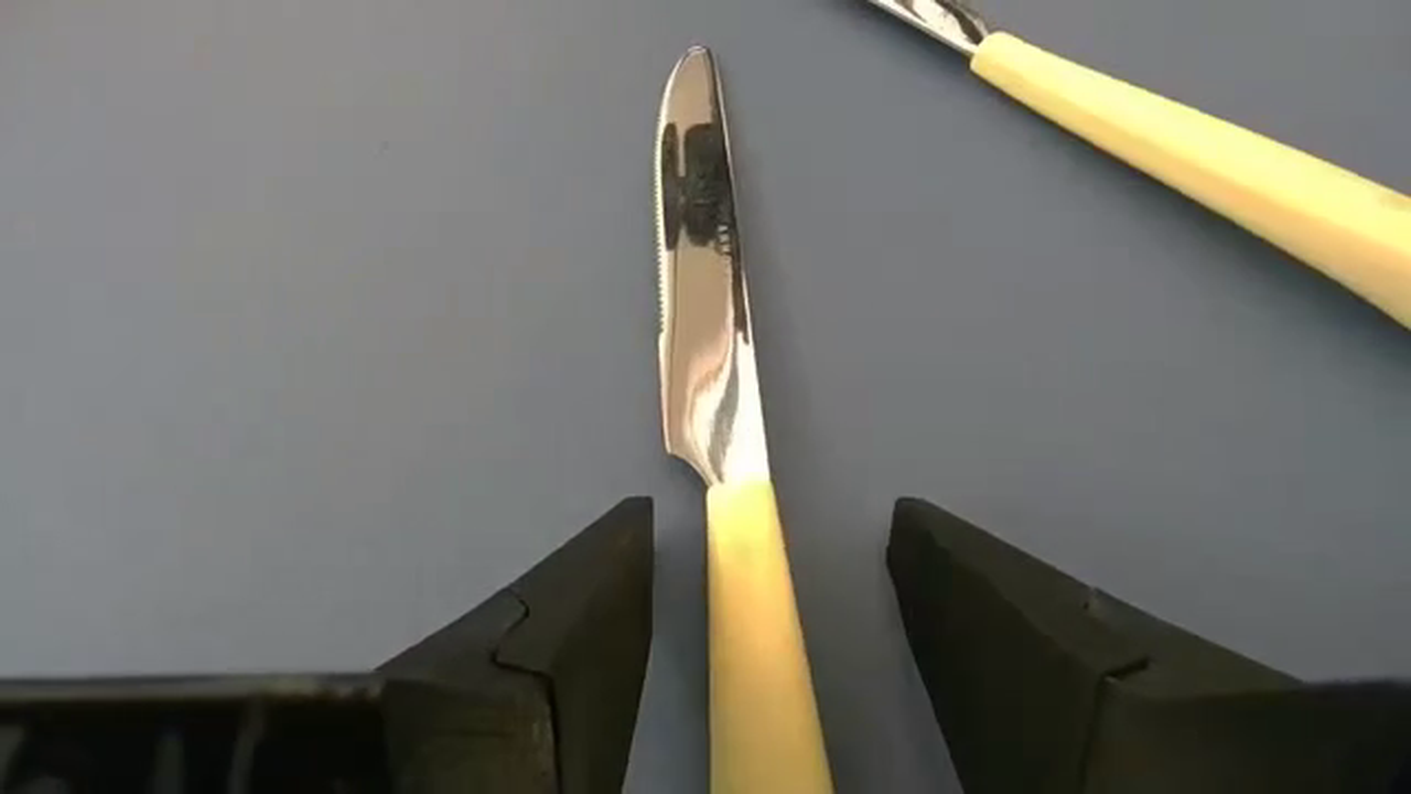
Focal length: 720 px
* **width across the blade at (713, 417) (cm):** 1.3
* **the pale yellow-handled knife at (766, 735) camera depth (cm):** 8.3
